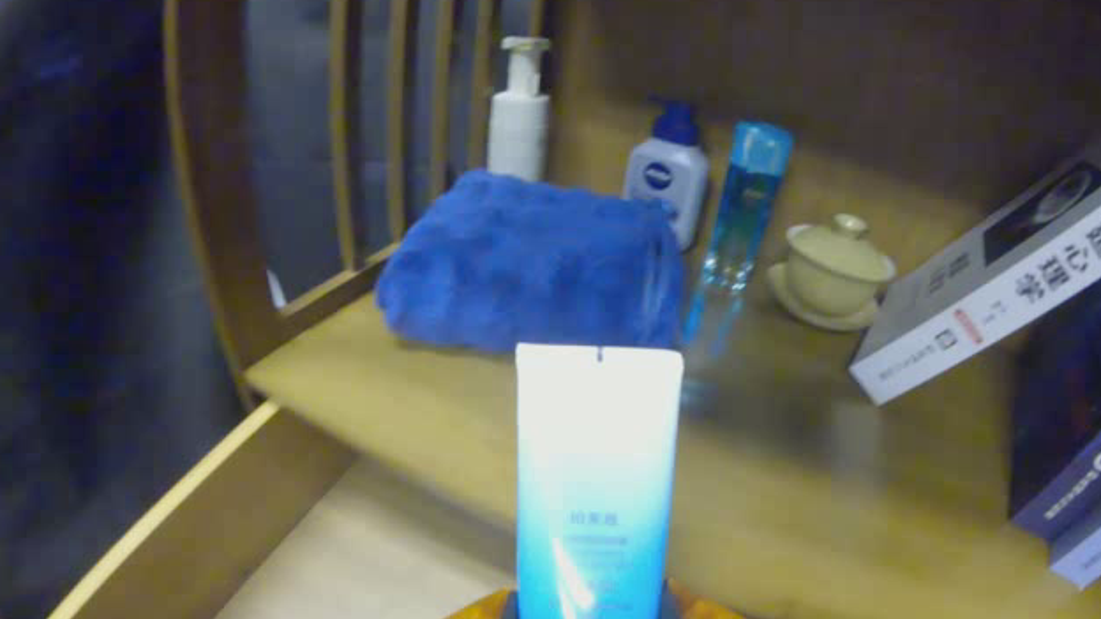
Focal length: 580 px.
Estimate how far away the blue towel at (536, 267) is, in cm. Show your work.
Real span: about 15.3 cm
Edges: (397, 249), (681, 286)
Span in the image = sqrt((681 - 397)^2 + (286 - 249)^2) = 286 px
Depth = focal length * real span / span in the image = 580 * 15.3 / 286 = 31.0 cm
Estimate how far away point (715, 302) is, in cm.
39.5
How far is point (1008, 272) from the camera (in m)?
0.23
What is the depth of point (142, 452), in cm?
59.6
